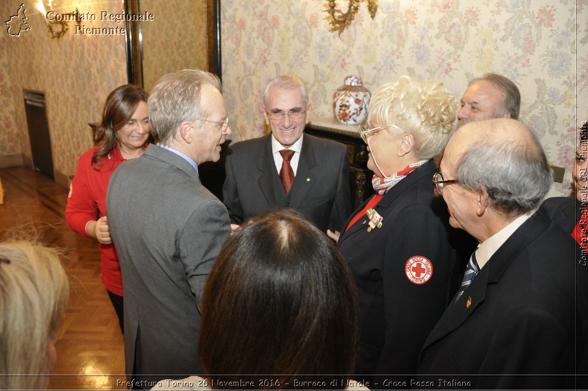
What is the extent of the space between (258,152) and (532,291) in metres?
1.82

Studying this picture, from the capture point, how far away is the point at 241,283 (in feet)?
2.64

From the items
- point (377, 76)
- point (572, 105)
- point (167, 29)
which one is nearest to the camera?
point (572, 105)

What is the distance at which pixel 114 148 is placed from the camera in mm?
2473

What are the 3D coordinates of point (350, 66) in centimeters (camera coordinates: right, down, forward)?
(53, -122, 374)

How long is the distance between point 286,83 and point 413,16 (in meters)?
1.45

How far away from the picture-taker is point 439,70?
3.14 meters

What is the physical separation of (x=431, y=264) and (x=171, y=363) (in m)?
1.08

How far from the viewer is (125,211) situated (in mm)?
1499

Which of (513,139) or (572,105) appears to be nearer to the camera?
(513,139)

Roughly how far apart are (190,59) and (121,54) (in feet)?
3.06

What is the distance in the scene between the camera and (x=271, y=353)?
798 mm

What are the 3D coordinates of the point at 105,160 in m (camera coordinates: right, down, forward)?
(-1.15, -0.21, 2.41)

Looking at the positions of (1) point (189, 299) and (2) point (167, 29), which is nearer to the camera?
(1) point (189, 299)

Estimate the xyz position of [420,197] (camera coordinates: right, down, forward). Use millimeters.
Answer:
(509, 9, 1590)

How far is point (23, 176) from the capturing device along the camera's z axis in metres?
7.77

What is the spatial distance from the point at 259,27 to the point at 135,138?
2.65 m

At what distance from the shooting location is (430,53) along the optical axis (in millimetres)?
3179

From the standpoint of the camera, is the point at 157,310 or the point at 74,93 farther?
the point at 74,93

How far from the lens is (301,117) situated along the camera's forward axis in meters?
2.53

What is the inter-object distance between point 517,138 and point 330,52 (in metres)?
2.97

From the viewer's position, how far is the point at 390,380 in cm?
160

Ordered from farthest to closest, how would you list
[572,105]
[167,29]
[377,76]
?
1. [167,29]
2. [377,76]
3. [572,105]
